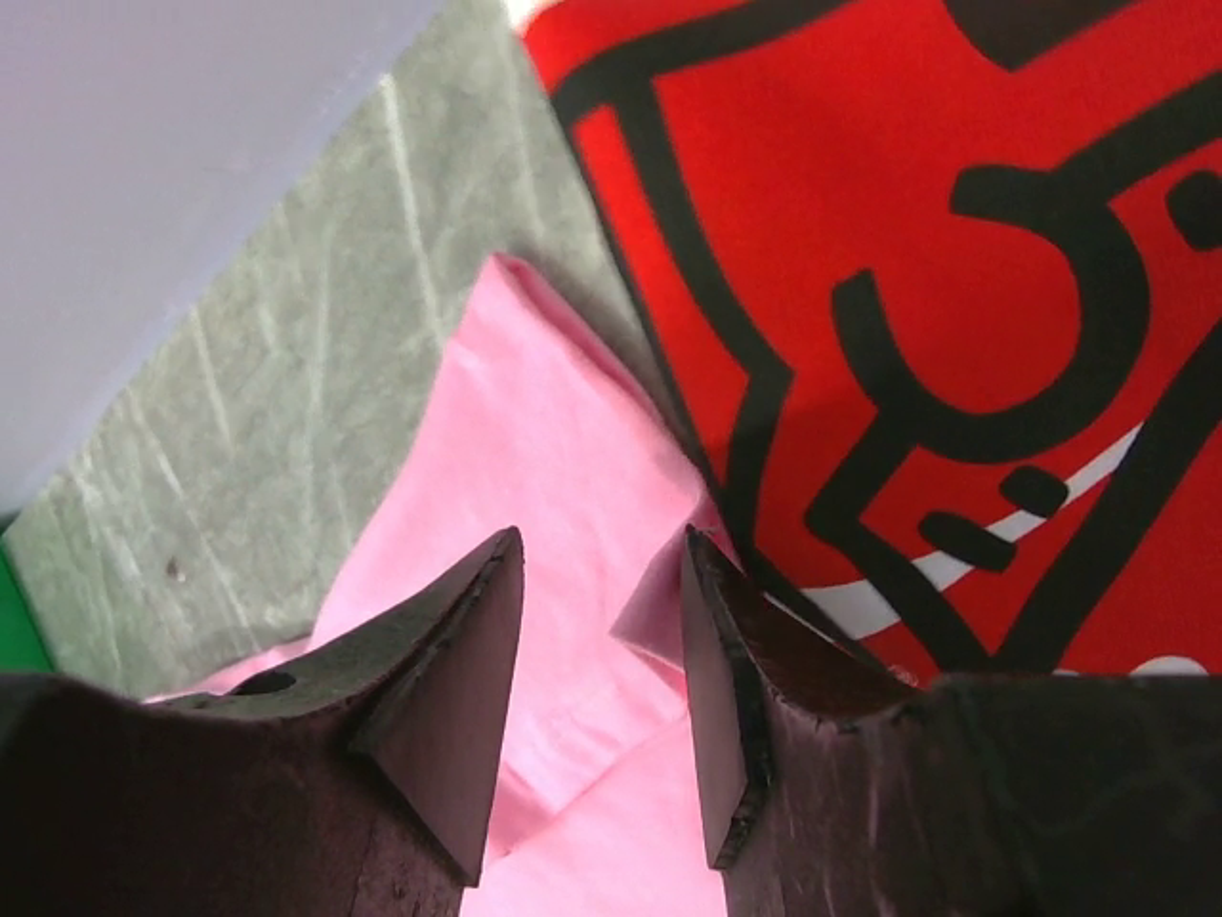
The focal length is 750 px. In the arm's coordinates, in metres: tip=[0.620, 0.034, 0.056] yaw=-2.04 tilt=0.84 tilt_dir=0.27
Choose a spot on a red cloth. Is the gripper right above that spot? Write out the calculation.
Red cloth: at (917, 287)
Where the gripper would land: (675, 510)
Error right in the image ≈ 0.055 m
Error up in the image ≈ 0.054 m
Image right, in the arm's axes = (cos(yaw), sin(yaw)) = (cos(-2.04), sin(-2.04)) = (-0.452, -0.892)
Image up, in the arm's axes = (-sin(yaw), cos(yaw)) = (0.892, -0.452)
Move = error right × image right + error up × image up = 0.055 × (-0.452, -0.892) + 0.054 × (0.892, -0.452) = (0.023, -0.073) m
Goal = tip + move = (0.620, 0.034) + (0.023, -0.073) = (0.643, -0.039) m
Distance to move = √(0.023² + (-0.073)²) = 0.077 m
Lined up (within 0.02 m)? 0.077 ≥ 0.02, so no
